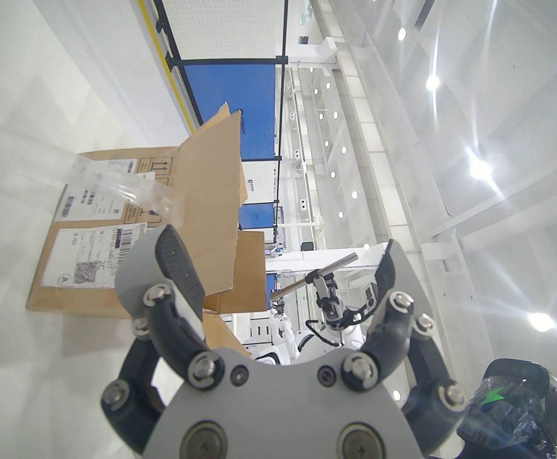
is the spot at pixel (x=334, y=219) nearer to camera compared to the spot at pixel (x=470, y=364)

no

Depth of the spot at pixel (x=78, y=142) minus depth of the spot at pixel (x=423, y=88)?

-3.81m

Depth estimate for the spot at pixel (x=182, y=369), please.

0.06m

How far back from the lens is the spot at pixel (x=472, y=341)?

3.69m

